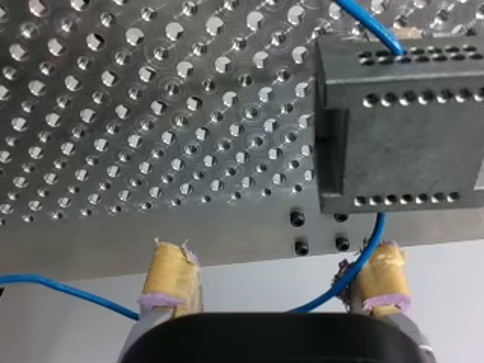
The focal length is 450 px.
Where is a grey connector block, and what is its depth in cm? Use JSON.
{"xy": [409, 106], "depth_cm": 10.2}
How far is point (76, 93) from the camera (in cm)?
24.4
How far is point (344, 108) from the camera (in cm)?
10.2
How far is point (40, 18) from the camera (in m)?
0.218
